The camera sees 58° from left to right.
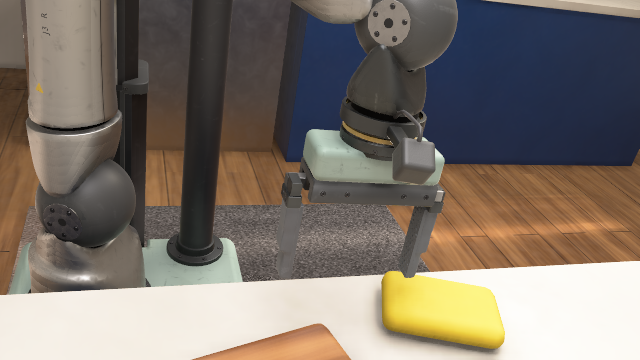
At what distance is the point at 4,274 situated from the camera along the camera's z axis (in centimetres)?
181.0

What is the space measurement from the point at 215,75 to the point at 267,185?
1781 millimetres

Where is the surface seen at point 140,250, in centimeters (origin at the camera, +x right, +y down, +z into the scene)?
(-24.7, 9.7, 80.2)

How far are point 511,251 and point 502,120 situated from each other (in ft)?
2.812

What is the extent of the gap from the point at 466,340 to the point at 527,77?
2597mm

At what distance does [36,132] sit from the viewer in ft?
2.095

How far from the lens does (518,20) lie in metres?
2.720

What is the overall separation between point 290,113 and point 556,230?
131.3 centimetres

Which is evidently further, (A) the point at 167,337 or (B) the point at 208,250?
(B) the point at 208,250

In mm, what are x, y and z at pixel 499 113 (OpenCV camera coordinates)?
(914, -338, 2965)

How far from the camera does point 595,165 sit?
3.341m

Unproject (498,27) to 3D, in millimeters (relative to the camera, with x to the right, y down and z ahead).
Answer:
(830, -709, 2710)

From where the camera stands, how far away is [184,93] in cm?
256.3

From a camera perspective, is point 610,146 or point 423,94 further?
point 610,146

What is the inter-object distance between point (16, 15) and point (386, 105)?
323.2 centimetres

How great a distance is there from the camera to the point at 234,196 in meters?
2.425

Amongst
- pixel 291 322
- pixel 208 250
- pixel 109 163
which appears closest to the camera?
pixel 291 322

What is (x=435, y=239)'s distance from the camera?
2.386 metres

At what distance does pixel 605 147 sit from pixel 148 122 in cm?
247.7

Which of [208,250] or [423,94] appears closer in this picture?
[423,94]

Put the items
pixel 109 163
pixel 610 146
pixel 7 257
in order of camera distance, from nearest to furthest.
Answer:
1. pixel 109 163
2. pixel 7 257
3. pixel 610 146

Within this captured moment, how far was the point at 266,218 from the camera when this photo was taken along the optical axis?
7.493ft

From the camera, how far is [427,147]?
39.5cm
